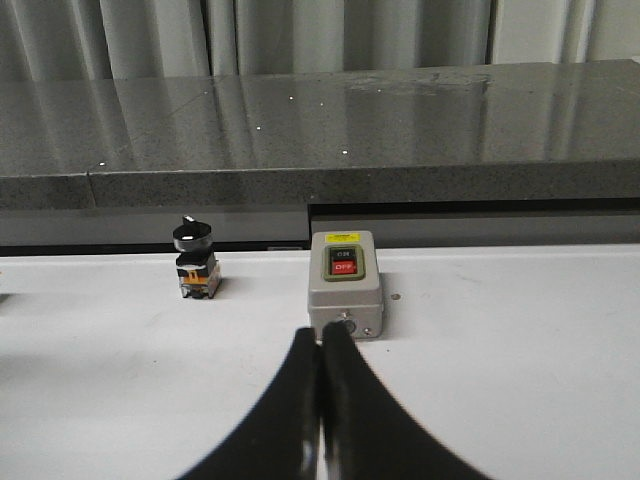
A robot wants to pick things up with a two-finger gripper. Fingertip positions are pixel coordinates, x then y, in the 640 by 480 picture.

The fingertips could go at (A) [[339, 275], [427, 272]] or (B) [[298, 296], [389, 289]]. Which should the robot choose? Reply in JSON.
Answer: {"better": "B", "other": "finger_hits_object"}

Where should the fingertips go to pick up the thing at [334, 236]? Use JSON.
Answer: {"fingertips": [[298, 286], [389, 283]]}

